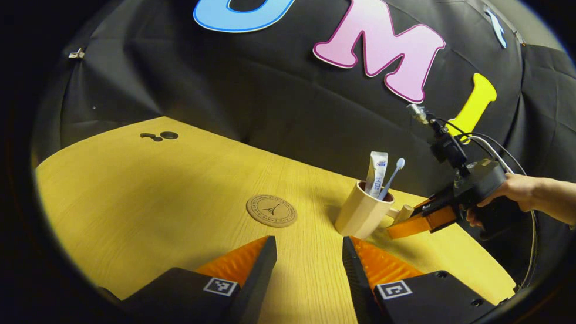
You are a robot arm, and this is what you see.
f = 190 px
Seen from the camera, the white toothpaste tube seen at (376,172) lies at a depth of 26.2 centimeters.
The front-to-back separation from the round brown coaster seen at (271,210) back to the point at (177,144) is 9.1 centimeters.
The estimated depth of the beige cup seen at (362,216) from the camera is 27.3 centimeters.
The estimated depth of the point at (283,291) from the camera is 16.8 centimeters.
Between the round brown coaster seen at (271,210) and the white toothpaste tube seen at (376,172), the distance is 18.8 centimeters.
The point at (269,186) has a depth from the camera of 39.5 centimeters.
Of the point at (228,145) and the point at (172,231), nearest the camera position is the point at (172,231).
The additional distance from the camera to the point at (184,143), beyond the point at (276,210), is 10.5 centimeters.
